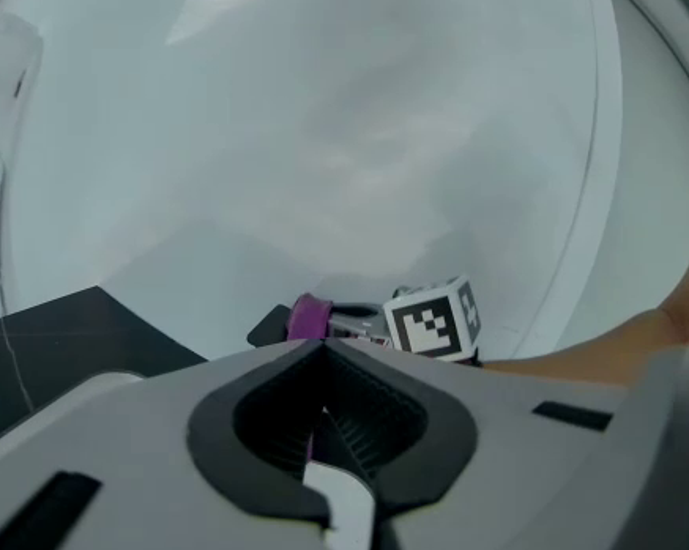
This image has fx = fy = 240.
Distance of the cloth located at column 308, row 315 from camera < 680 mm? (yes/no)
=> Yes
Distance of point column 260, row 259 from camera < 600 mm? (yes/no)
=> Yes
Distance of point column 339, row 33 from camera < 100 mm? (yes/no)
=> No
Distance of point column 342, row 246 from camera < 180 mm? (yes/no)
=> No
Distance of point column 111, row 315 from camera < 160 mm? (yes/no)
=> No
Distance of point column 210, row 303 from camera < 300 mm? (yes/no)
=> No
